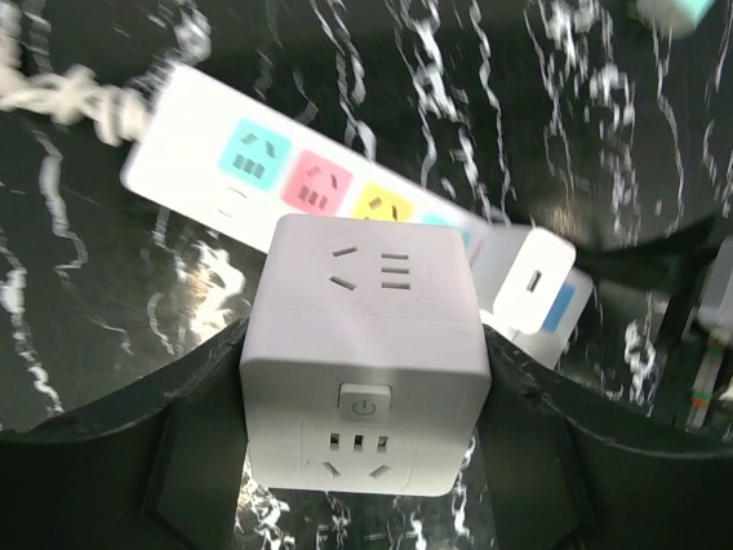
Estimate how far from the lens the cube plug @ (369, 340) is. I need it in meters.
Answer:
I'd say 0.12 m.
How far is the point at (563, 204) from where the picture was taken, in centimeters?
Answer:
I'd estimate 36 cm.
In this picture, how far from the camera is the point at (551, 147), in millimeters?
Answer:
Estimated at 354 mm.
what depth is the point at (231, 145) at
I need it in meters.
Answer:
Close to 0.30 m.
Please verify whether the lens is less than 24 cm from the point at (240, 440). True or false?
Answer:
true
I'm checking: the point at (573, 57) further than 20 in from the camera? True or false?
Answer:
false
